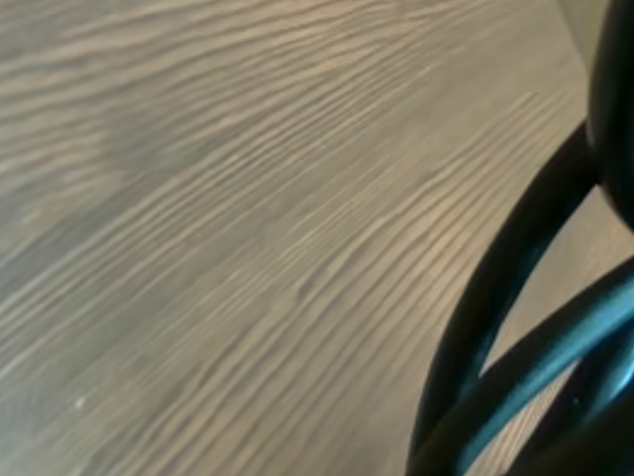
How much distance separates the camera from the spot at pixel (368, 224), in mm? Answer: Roughly 499 mm.
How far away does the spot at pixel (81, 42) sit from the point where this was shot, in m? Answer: Roughly 0.395 m.
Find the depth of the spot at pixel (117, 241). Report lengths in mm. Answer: Roughly 381 mm.
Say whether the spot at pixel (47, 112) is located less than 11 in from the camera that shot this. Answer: No.
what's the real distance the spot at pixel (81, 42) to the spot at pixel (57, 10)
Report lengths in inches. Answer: Roughly 0.6 in.
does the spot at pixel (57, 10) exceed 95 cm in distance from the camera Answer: No.
